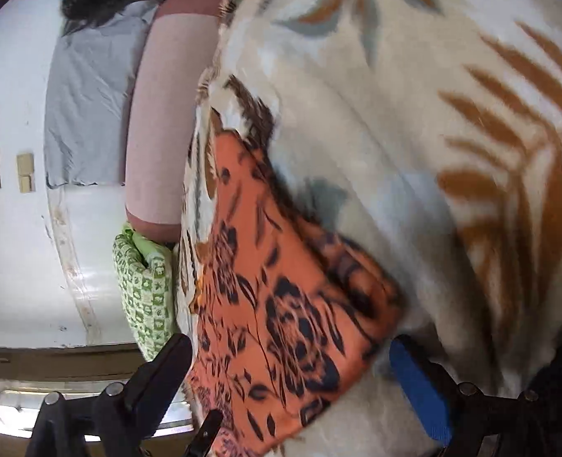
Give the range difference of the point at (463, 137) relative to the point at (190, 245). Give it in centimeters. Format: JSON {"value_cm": -48.6}
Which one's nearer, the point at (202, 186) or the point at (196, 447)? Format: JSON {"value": "point at (196, 447)"}
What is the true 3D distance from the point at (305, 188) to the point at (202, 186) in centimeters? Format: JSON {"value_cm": 34.2}
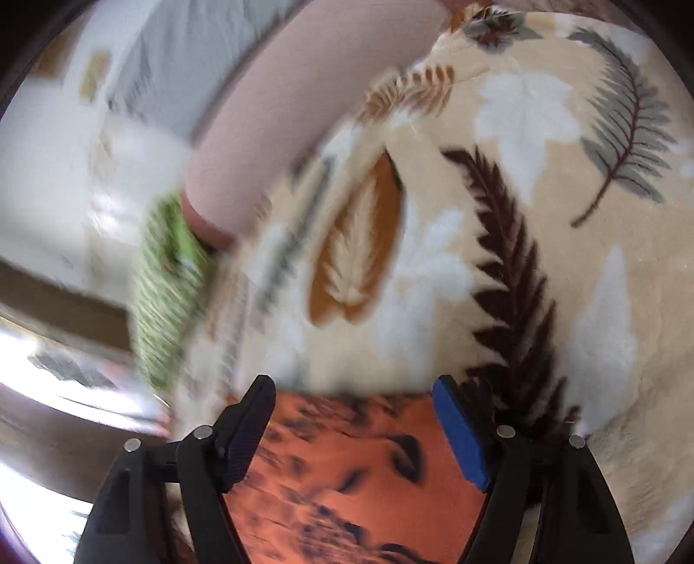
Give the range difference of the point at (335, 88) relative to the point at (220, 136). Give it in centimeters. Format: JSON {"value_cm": -7.1}
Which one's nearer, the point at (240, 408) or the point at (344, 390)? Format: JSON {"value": "point at (240, 408)"}
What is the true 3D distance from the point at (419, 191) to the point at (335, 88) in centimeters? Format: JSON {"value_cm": 29.7}
